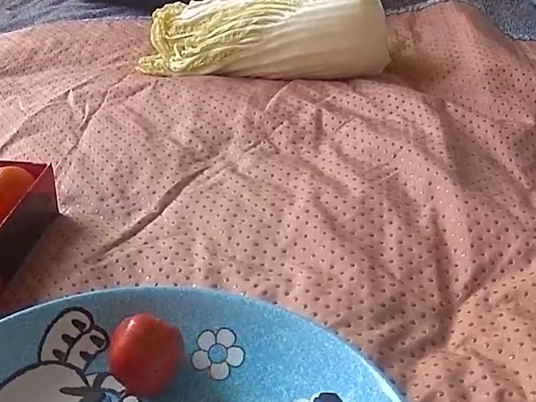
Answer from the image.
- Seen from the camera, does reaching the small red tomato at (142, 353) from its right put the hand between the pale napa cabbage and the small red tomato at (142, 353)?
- yes
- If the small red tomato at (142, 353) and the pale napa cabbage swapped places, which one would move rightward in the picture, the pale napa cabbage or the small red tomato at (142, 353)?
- the small red tomato
